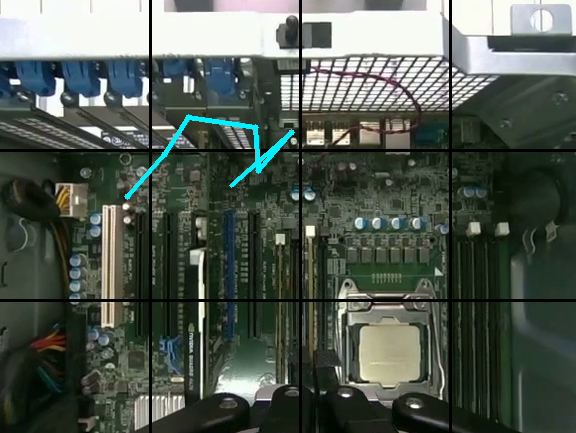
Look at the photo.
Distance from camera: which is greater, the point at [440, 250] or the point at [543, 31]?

the point at [440, 250]

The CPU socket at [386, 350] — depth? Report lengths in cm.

27.7 cm

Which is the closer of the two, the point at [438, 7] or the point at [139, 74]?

the point at [139, 74]

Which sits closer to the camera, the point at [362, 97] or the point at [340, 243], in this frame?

the point at [362, 97]

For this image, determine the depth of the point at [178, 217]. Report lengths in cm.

28.6 cm

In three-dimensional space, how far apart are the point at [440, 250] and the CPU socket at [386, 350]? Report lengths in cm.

8.2 cm

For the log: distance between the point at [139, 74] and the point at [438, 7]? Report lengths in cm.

25.8 cm

